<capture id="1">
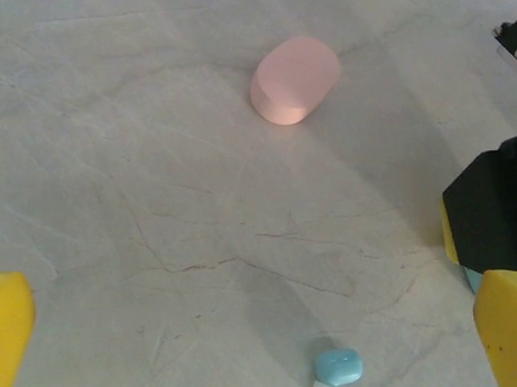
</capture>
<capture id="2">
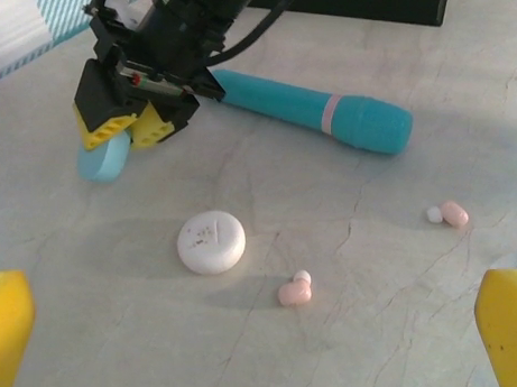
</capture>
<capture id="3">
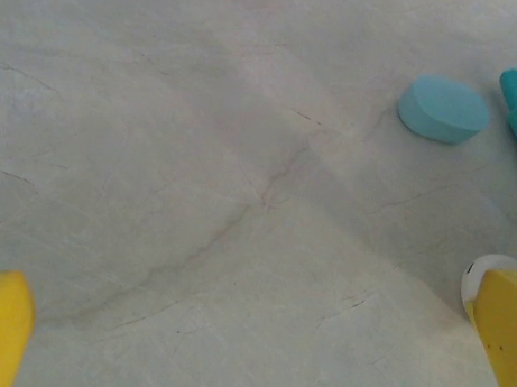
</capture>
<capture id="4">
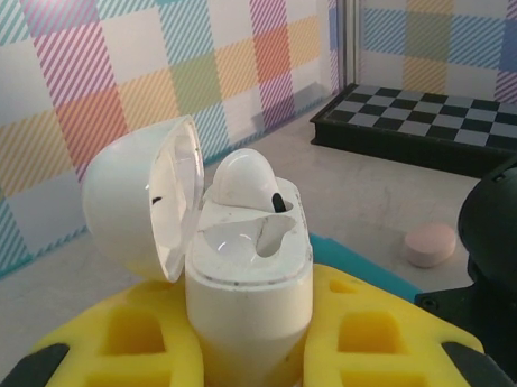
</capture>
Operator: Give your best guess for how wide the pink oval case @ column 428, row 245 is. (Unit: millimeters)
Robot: 55 mm.
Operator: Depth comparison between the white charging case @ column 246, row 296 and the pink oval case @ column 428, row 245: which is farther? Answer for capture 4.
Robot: The pink oval case.
